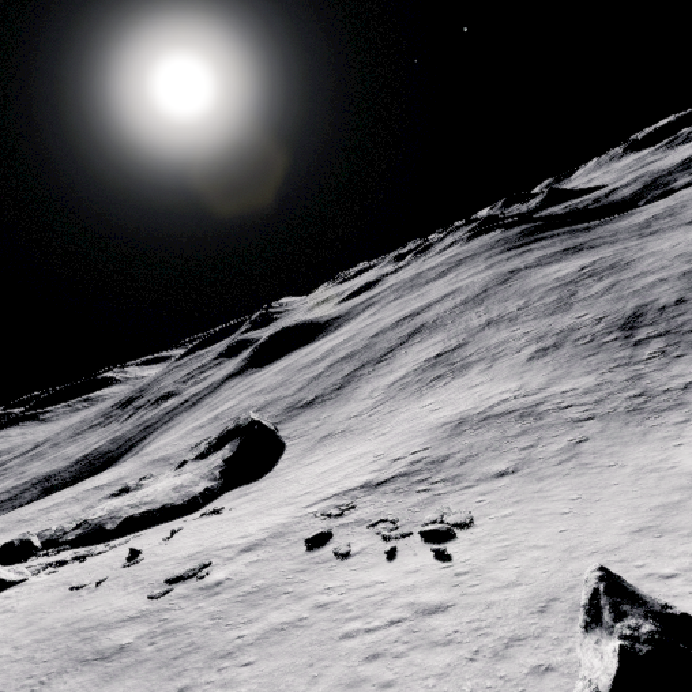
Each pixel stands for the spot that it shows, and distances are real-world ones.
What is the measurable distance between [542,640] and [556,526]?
585 cm

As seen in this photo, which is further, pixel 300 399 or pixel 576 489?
pixel 300 399

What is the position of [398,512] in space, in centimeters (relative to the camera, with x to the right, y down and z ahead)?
(247, 785, 2006)

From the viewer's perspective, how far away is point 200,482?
4227cm

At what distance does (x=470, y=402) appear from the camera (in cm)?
3419

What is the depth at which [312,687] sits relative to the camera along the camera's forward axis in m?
10.1

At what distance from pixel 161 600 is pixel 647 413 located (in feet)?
80.5

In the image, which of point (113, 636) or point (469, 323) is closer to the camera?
point (113, 636)

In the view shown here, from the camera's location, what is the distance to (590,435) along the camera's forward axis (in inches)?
843

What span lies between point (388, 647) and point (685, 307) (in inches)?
1528

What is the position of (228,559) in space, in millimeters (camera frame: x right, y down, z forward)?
(-5505, 10069, 20357)

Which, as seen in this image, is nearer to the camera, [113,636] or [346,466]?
[113,636]

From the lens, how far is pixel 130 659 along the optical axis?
1393 centimetres

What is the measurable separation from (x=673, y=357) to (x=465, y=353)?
81.2 ft

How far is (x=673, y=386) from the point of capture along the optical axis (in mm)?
24397

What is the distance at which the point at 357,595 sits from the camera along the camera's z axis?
13.5m

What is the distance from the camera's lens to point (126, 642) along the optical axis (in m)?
15.2

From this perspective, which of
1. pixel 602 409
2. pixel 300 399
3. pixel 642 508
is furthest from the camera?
pixel 300 399

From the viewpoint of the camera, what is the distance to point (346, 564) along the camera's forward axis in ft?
52.8

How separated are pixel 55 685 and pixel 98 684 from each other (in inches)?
75.9

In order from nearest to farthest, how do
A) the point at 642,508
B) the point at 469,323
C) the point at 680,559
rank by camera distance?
1. the point at 680,559
2. the point at 642,508
3. the point at 469,323

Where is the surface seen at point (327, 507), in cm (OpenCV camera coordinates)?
(-99, 901, 2392)

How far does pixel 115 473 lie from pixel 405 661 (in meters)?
80.4
